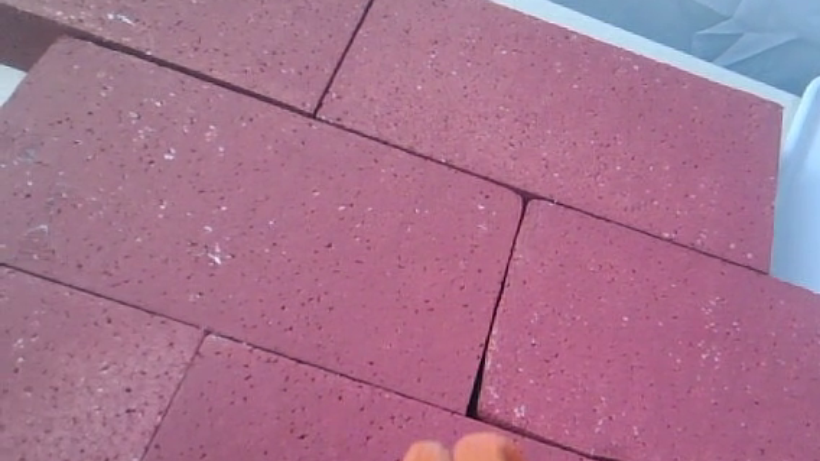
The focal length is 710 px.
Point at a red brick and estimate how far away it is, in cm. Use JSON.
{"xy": [553, 111], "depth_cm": 37.2}
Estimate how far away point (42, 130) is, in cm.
31.6
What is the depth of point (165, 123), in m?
0.328
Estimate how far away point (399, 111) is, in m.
0.354
